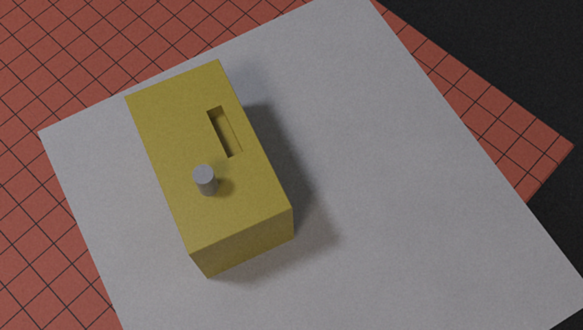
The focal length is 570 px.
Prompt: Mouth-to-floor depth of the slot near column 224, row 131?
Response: about 13 millimeters

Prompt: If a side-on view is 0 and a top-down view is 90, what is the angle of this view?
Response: about 67 deg

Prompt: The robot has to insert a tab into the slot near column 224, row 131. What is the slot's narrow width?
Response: about 12 millimeters

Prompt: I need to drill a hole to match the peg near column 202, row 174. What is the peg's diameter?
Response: about 13 millimeters

